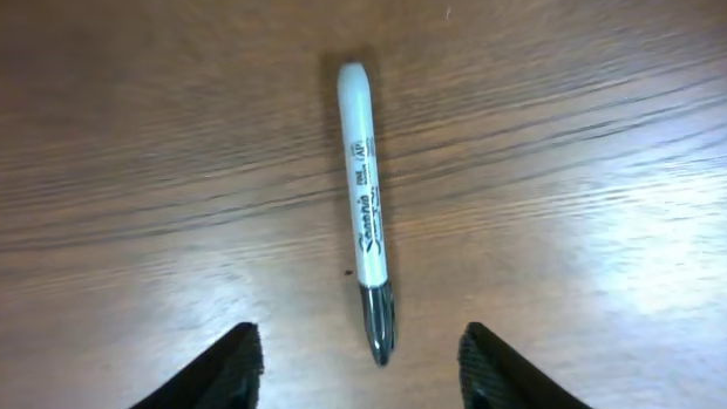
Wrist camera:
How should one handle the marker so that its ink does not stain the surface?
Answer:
Keep the cap firmly in place and grip the marker gently around the middle of its barrel.
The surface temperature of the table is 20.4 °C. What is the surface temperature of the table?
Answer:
The surface temperature of the table is 20.4 °C.
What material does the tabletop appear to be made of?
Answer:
Brown, grained wood
How far off is the marker at pixel (365, 205) from the spot at pixel (87, 300)? No need to be exact. Tell me briefly.
Answer:
Roughly 15 cm in a straight line.
What's the range from the camera to the marker at pixel (365, 205)? No need to be exact. Tell me briefly.
Answer:
It's about 14 cm away.
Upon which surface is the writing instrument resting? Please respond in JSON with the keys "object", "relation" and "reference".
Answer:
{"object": "marker", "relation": "on", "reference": "wooden table"}
